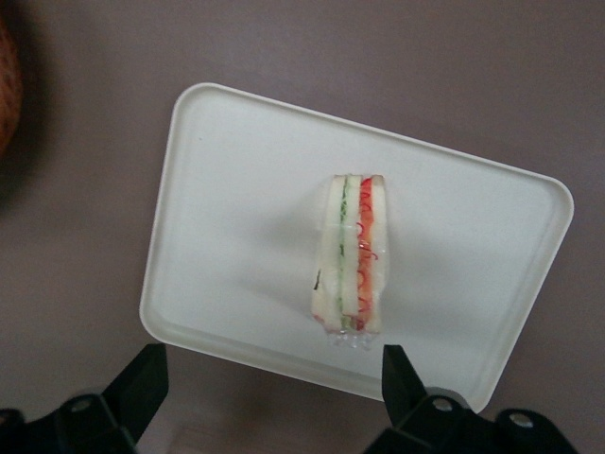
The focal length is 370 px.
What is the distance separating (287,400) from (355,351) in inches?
3.85

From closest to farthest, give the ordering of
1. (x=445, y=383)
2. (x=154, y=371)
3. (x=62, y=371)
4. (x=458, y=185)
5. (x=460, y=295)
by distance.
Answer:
(x=154, y=371)
(x=458, y=185)
(x=460, y=295)
(x=445, y=383)
(x=62, y=371)

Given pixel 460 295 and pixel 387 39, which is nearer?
pixel 387 39

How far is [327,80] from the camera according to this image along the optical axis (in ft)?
1.079

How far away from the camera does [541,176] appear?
0.332 meters

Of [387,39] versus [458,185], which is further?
[458,185]

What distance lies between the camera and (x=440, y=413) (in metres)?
0.099

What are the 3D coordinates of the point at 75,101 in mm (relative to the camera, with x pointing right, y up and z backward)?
(-218, 123, -345)

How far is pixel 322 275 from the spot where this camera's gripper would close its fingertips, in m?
0.156

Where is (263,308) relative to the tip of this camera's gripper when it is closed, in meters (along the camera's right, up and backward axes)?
(-0.031, -0.028, -0.219)

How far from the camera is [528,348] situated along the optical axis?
0.376 meters

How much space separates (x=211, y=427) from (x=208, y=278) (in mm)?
183

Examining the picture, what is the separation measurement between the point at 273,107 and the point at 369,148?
96 millimetres

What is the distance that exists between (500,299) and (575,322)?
0.080 m

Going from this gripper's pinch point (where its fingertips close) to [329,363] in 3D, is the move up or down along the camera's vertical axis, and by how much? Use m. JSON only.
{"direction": "down", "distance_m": 0.089}

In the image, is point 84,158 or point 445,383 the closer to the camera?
point 84,158

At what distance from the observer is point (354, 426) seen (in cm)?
41.0

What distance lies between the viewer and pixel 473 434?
9.8 cm

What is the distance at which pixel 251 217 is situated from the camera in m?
0.360

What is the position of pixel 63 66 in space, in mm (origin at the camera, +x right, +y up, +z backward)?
(-224, 153, -338)

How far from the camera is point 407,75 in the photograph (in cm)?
32.4

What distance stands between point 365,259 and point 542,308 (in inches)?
8.00

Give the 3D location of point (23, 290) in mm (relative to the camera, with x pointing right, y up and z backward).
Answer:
(-306, -64, -395)

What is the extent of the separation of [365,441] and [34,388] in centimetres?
38.7

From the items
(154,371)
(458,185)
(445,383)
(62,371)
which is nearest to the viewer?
(154,371)

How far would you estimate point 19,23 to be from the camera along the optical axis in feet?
1.086

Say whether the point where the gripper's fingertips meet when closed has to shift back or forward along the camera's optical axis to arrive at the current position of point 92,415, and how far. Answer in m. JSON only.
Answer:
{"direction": "back", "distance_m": 0.064}
